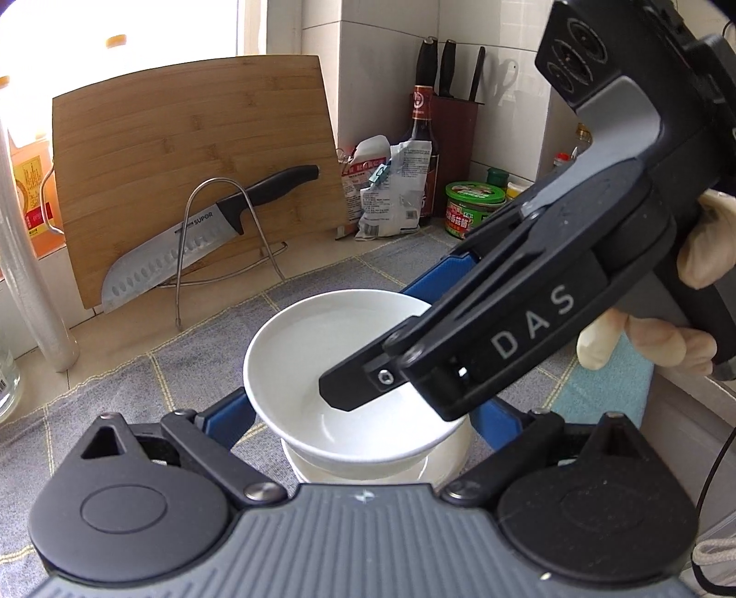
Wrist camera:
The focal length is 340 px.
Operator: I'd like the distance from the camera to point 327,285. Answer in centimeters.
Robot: About 42.5 centimeters
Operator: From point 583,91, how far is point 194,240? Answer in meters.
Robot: About 0.366 meters
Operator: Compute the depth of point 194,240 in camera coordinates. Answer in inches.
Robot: About 13.3 inches
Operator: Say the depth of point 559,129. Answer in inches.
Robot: About 19.7 inches
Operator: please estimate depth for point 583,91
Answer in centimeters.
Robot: About 9.7 centimeters
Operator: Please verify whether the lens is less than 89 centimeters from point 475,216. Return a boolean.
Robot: True
